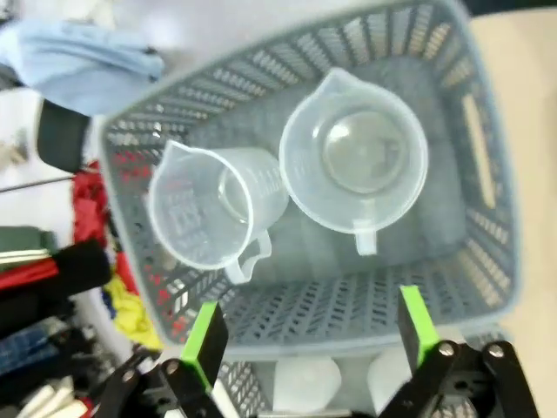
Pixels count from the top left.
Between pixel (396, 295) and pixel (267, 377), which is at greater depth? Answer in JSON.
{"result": "pixel (267, 377)"}
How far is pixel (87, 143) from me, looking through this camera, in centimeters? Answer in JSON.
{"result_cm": 114.6}
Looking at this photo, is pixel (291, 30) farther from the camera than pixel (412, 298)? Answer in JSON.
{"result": true}
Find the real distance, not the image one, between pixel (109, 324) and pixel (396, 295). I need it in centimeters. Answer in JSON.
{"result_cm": 216.4}
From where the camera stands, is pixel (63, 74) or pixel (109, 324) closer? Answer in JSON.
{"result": "pixel (63, 74)"}
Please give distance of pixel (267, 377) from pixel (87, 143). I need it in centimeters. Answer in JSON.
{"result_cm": 121.9}
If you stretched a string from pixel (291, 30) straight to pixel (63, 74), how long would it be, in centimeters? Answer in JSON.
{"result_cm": 106.6}
